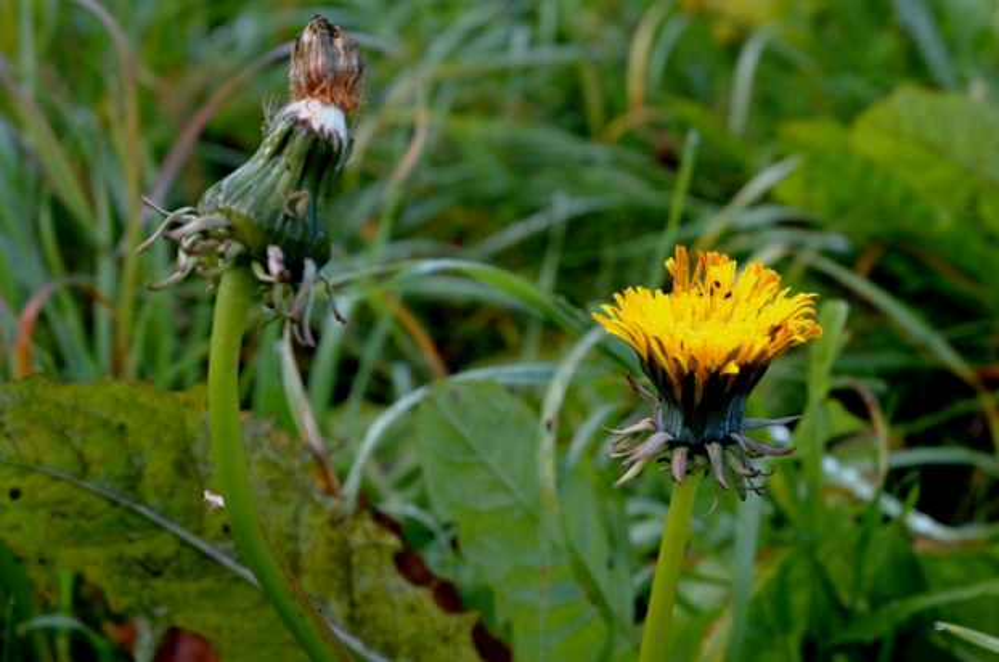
What is the depth value of the spent dandelion head at (280,187) (mm)? Return JSON.
=> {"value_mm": 200}
How far is the yellow dandelion flower from me, looking through this camera (mm)? Return JSON.
=> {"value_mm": 204}
The yellow dandelion flower at (705,362) and the spent dandelion head at (280,187): distance (mm)? Return JSON.
=> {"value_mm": 60}
